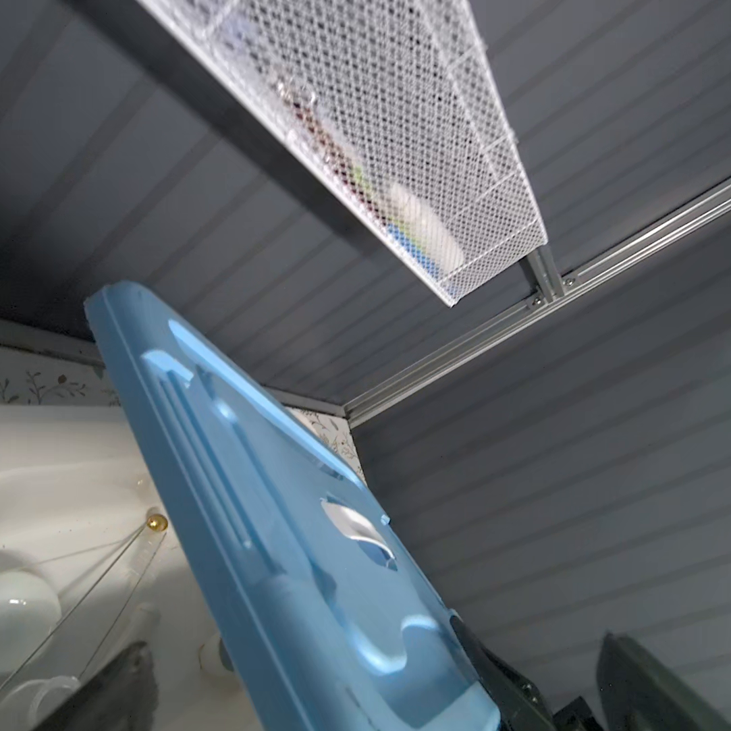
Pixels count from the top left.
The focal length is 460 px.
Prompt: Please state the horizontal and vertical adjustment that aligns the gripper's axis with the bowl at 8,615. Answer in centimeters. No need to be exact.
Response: left by 27 centimeters; down by 19 centimeters

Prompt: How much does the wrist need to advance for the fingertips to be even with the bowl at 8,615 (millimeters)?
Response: 172 millimeters

